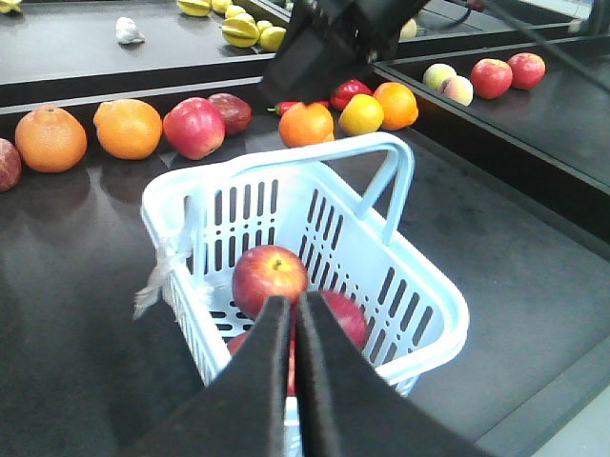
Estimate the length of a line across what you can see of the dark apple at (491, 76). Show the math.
True size ≈ 9.5 cm
Endpoints: (491, 58), (491, 98)
Apparent size = 98 - 58 = 40 px
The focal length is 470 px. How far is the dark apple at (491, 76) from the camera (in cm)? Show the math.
Depth = focal length · true size / apparent size = 470 · 9.5 / 40 = 111.6 cm
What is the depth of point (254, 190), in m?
0.50
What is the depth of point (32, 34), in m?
1.11
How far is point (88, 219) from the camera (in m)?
0.61
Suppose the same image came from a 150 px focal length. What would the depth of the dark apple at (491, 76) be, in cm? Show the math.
Depth = focal length · true size / apparent size = 150 · 9.5 / 40 = 35.6 cm
